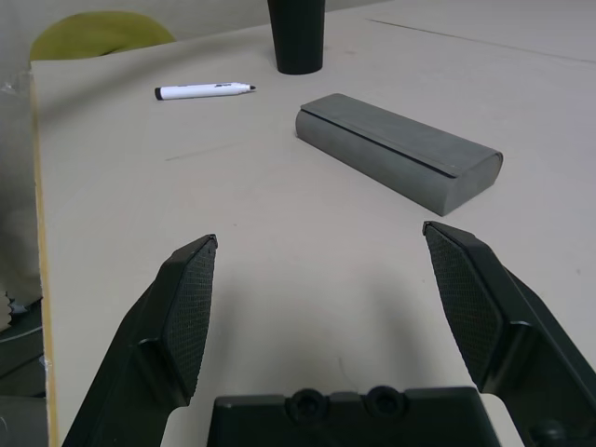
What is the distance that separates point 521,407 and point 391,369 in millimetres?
75

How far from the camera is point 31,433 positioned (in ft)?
0.824

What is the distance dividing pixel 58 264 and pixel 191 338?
6.32 inches

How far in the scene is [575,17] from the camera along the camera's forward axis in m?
0.621

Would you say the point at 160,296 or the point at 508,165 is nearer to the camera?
the point at 160,296

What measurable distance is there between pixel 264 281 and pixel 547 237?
16.4 centimetres

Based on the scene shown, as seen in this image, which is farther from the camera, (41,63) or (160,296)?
(41,63)

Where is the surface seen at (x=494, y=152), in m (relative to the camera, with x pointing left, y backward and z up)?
(-0.126, -0.226, 0.044)

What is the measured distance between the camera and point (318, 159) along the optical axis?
29.1cm

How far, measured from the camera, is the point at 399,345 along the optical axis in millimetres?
161

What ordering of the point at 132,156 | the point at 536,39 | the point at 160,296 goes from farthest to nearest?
1. the point at 536,39
2. the point at 132,156
3. the point at 160,296

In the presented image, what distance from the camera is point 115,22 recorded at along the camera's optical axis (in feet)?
2.922

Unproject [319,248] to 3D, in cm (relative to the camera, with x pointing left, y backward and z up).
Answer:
(-1.5, -21.1, -1.5)

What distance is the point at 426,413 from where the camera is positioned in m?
0.060

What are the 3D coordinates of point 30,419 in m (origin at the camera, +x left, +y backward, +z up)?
(0.190, -0.260, -0.142)

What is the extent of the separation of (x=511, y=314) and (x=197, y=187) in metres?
0.228

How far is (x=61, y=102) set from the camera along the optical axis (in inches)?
16.76

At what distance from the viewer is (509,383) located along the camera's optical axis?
8.4 cm

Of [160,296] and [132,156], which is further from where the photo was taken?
[132,156]

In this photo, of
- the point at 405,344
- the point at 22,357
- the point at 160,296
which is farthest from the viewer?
the point at 22,357

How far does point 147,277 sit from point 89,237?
6.1 centimetres

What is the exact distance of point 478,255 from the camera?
9.8cm

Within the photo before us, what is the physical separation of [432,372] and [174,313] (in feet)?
0.374
